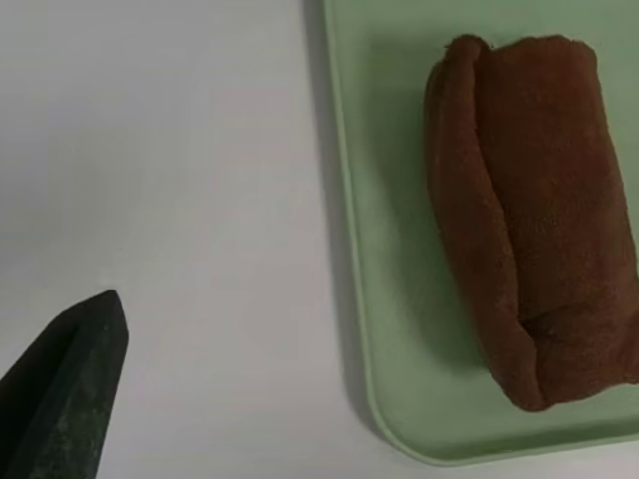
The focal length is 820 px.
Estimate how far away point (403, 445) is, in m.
0.326
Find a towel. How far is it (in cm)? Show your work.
Location: (535, 219)
Opposite edges: (496, 49), (570, 402)
Apparent span = √((570 − 496)² + (402 − 49)²) = 361 px
Actual span ≈ 12.6 cm
Depth = focal length × actual span ÷ apparent span = 820 × 12.6 ÷ 361 = 28.6 cm
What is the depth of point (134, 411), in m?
0.318
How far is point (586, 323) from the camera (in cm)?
28.1
